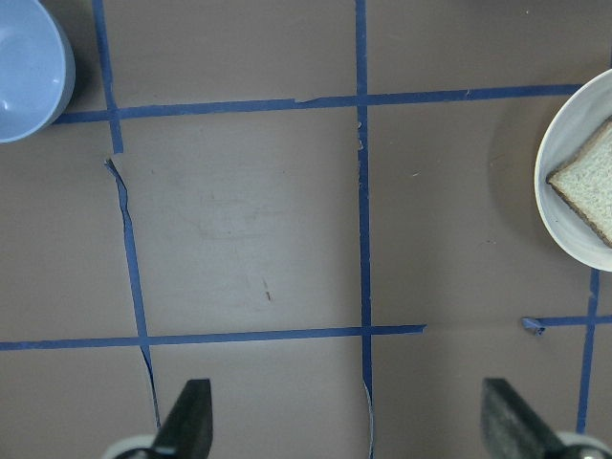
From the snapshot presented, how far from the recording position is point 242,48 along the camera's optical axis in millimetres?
415

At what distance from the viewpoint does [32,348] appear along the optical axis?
480 mm

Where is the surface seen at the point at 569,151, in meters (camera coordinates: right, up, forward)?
(0.252, 0.077, 0.427)

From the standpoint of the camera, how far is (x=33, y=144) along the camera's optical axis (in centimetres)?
43.4

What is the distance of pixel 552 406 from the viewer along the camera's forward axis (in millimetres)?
495

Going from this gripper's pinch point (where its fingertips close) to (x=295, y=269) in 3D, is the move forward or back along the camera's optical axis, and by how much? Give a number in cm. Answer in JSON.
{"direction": "forward", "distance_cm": 30.1}

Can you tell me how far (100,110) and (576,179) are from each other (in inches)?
18.08

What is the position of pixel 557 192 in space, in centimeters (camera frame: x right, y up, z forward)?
(23.9, 3.7, 42.5)

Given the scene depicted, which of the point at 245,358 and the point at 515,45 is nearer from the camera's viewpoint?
the point at 515,45

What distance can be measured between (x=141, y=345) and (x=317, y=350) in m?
0.191

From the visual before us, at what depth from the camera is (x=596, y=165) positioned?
0.418 meters

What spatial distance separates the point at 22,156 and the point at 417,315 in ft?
1.415

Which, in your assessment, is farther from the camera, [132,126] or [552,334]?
[552,334]

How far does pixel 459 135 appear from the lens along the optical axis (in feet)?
1.415

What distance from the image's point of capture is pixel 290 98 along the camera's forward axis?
424 millimetres

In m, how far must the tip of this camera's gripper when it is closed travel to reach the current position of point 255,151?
0.313

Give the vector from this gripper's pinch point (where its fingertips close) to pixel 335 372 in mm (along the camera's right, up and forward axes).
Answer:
(17, -97, 326)

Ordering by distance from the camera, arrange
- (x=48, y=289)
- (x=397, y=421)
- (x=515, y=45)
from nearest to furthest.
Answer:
(x=515, y=45), (x=48, y=289), (x=397, y=421)

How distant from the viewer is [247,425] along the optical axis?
50.0 centimetres

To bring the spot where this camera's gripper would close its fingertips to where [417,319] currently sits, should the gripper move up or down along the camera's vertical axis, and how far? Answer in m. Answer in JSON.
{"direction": "down", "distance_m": 0.037}

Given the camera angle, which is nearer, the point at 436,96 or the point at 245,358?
the point at 436,96

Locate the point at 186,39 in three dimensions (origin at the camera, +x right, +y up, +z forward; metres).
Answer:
(-0.113, 0.179, 0.413)

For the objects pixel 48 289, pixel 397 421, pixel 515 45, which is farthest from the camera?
pixel 397 421

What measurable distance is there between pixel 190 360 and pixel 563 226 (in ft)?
1.343

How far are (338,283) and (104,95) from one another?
0.295m

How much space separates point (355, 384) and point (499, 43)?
1.231 feet

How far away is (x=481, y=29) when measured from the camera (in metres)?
0.411
